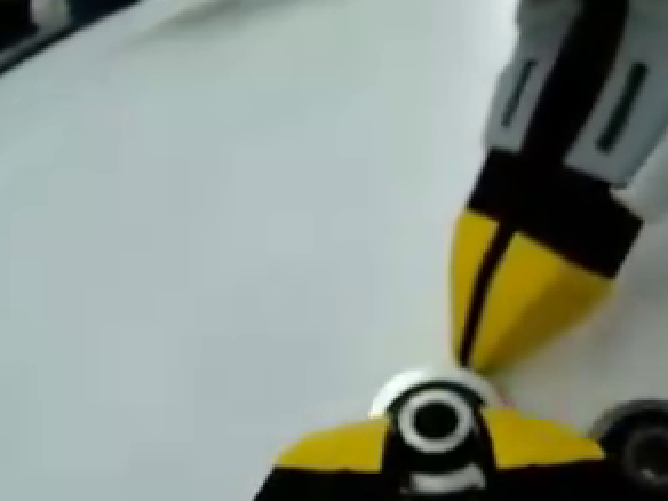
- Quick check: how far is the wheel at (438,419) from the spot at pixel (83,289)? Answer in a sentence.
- The distance is about 7.5 inches.
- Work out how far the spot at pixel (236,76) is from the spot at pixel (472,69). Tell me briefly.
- 8.7 inches
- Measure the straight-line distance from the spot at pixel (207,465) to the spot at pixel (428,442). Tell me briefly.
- About 3.0 inches apart.
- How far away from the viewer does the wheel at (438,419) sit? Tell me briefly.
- About 5.2 inches from the camera.
